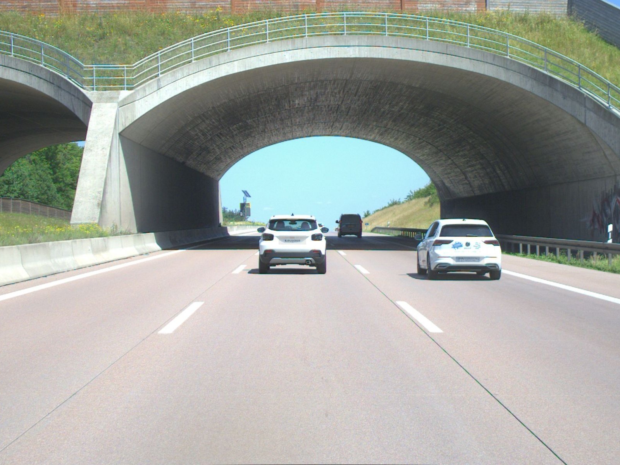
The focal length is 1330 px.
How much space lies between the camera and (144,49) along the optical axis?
5940cm

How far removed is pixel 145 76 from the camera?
57451 mm

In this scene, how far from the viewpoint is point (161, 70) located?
57.3 metres

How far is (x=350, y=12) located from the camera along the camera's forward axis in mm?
61230

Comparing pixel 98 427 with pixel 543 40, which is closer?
pixel 98 427

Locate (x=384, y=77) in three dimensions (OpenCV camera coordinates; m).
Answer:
(3.74, -7.73, 66.60)

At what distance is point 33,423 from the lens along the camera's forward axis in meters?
9.75

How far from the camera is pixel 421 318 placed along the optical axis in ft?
64.7

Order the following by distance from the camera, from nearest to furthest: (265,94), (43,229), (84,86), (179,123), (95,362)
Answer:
(95,362) → (43,229) → (84,86) → (179,123) → (265,94)

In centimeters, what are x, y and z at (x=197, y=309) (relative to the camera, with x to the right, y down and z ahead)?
(-179, 122, 2113)

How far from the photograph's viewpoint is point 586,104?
5406cm

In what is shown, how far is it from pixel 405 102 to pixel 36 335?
6281 cm

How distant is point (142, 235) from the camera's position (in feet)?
167

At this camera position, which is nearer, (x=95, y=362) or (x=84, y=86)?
(x=95, y=362)

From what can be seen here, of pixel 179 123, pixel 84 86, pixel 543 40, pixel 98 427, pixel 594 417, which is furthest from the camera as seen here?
pixel 179 123

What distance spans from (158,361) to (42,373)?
1.50 metres

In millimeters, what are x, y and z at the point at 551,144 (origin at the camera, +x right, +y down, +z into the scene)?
(11751, -4245, 64623)

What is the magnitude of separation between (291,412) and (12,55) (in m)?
49.9

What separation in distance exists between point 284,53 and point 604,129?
47.3ft

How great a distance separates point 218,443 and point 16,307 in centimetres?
1328

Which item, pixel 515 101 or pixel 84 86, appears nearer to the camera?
pixel 84 86

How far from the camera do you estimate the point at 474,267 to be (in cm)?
2959

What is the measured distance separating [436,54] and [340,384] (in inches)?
1863
